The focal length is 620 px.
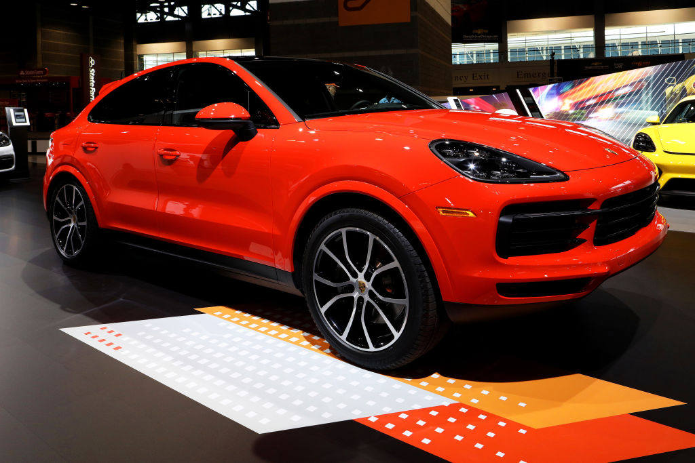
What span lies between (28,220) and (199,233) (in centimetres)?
426

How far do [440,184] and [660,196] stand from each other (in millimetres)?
6132

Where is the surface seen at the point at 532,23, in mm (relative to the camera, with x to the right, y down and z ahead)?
(11374, -12813, 37938)

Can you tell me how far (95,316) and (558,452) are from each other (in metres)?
2.52

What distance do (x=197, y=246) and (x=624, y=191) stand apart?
2052 millimetres

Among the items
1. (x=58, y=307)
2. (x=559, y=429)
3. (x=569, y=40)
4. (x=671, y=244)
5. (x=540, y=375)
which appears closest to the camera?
(x=559, y=429)

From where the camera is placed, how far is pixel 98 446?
6.59 ft

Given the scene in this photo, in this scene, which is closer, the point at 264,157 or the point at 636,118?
the point at 264,157

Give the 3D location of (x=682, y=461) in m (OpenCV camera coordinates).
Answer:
(1.01, 0.69, 1.85)

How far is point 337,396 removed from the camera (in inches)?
92.4

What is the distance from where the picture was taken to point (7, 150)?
394 inches

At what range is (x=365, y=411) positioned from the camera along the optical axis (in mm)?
2225

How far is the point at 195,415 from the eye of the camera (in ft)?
7.27

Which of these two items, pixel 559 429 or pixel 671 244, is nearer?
pixel 559 429

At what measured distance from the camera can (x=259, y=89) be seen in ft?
9.75

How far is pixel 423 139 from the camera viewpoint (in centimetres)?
235

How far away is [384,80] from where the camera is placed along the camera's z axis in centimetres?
364

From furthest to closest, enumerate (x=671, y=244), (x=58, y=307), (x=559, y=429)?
1. (x=671, y=244)
2. (x=58, y=307)
3. (x=559, y=429)

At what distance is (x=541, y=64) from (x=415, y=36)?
996 inches

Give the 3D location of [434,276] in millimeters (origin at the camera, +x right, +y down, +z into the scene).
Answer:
(327, 168, 2312)

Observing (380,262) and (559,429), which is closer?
(559,429)

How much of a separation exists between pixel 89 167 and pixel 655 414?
11.2 feet

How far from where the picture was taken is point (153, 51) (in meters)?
40.6
